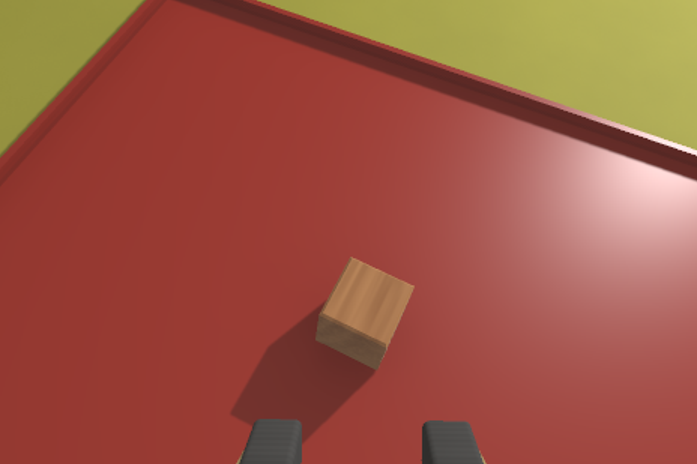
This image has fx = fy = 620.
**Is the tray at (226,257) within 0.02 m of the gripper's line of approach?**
No.

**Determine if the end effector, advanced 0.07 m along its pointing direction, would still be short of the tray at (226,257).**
Yes.

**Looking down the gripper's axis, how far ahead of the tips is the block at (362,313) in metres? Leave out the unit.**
0.095

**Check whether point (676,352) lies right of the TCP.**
Yes.

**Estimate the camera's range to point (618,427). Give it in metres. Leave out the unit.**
0.218

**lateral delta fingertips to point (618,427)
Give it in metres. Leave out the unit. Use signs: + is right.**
0.089

